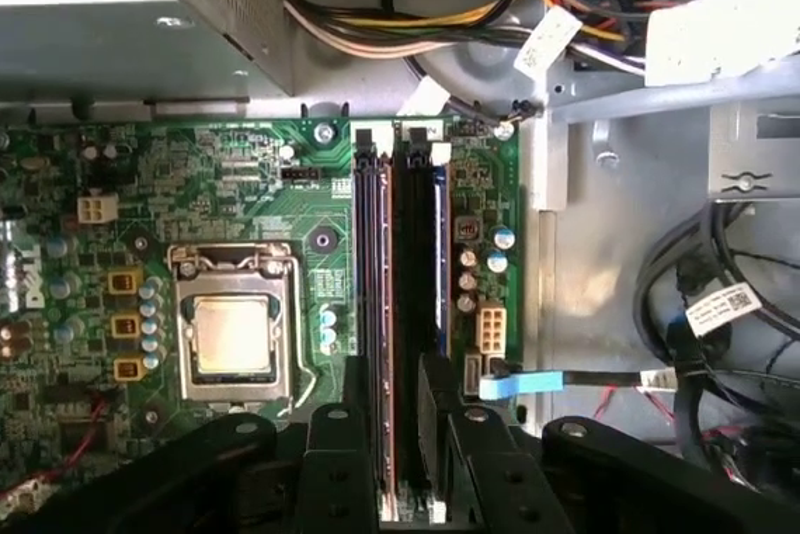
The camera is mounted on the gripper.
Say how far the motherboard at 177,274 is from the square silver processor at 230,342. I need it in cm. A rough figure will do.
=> 4
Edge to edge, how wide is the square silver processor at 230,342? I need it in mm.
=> 31
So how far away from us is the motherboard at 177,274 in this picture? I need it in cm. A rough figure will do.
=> 23
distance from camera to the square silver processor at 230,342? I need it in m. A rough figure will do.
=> 0.23
